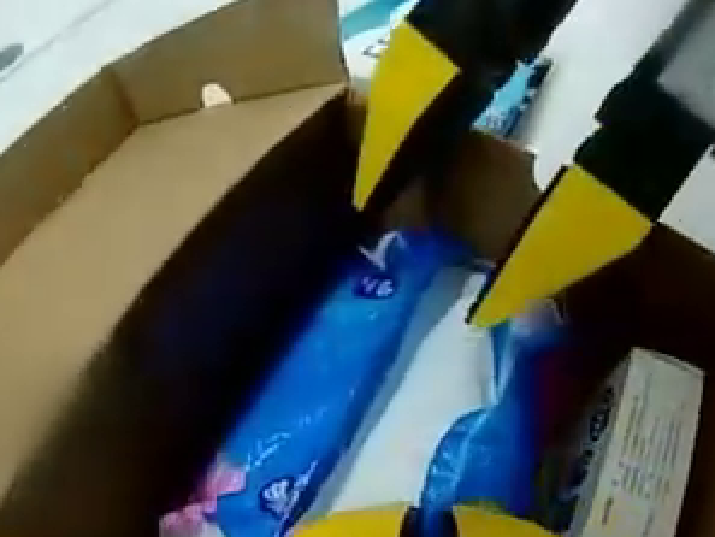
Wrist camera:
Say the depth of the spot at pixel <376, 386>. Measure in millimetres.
136 millimetres.

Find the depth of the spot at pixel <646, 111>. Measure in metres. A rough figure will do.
0.08 metres.

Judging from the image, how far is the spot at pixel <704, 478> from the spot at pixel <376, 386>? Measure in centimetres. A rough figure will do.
10 centimetres.

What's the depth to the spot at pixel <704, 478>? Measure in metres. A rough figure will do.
0.11 metres.

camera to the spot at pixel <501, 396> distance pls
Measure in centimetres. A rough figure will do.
13 centimetres.

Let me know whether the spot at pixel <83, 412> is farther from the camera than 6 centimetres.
Yes.

